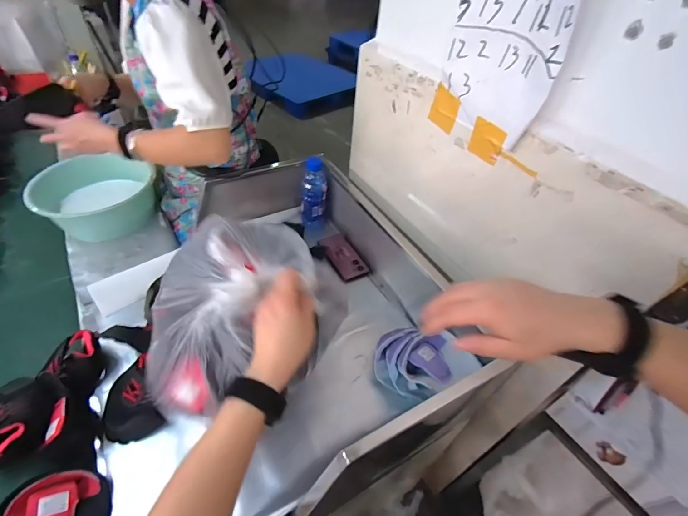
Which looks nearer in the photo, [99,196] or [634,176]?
[634,176]

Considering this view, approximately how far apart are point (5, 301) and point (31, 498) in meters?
0.513

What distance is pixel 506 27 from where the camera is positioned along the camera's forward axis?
0.476 metres

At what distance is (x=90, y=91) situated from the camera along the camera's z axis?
84.9 centimetres

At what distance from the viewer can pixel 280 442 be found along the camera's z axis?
0.626 meters

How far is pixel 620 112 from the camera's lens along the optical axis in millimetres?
415

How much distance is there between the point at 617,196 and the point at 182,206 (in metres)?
0.976

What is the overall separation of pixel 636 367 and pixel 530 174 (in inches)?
12.29

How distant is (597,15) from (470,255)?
1.266 ft

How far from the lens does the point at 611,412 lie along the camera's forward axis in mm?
559

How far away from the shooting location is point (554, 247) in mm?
515

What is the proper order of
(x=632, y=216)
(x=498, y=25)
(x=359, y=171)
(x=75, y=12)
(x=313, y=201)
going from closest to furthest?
(x=632, y=216), (x=498, y=25), (x=359, y=171), (x=313, y=201), (x=75, y=12)

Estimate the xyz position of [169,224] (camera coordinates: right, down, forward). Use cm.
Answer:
(-52.3, -10.1, 104.7)

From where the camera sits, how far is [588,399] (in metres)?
0.560

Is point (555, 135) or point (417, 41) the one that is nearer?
point (555, 135)

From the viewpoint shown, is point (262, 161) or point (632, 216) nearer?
point (632, 216)

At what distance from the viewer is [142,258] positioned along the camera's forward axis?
920 mm

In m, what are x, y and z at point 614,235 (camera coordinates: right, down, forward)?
(0.337, -0.028, 0.436)

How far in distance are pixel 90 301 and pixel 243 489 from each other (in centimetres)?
56.8

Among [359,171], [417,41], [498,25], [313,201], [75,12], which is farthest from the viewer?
[75,12]

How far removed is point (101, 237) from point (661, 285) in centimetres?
116.2

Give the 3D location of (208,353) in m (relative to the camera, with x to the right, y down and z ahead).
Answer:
(-0.161, 0.112, 0.413)

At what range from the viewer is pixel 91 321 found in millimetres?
797
